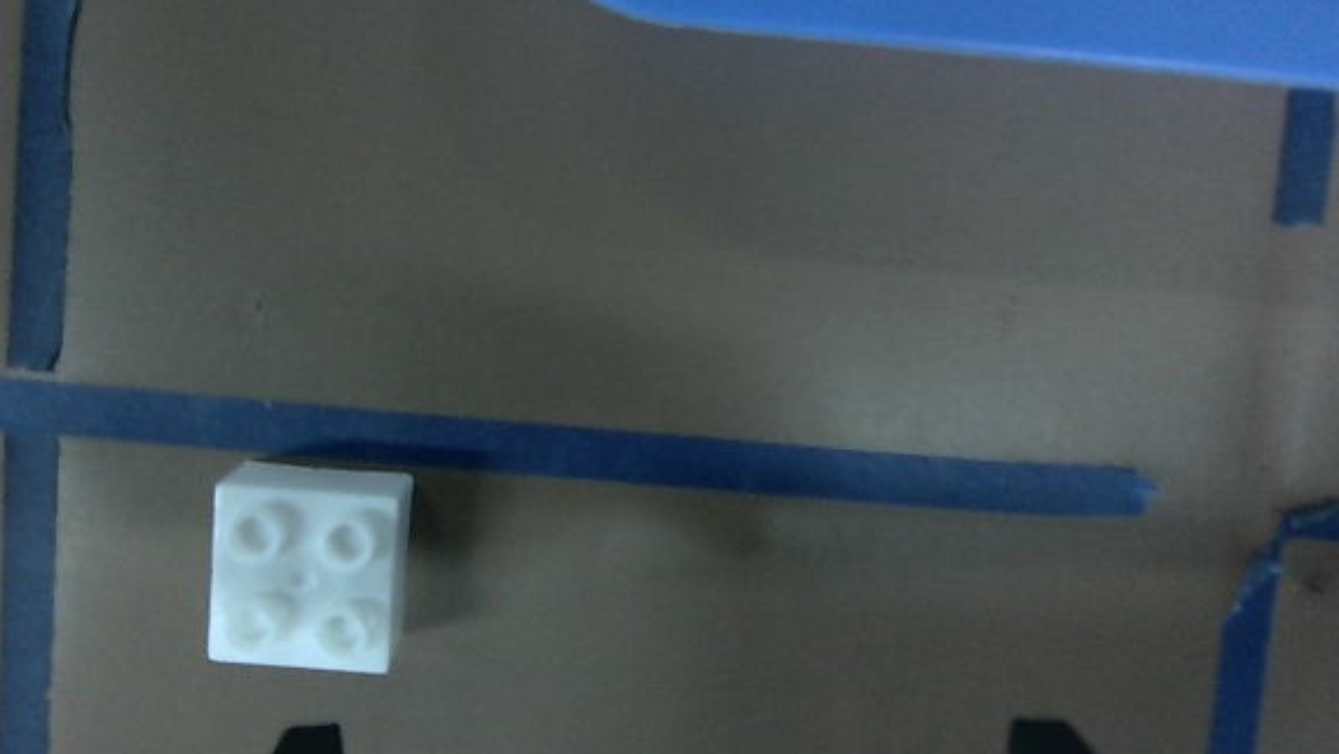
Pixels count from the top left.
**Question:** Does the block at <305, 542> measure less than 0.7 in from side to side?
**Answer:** no

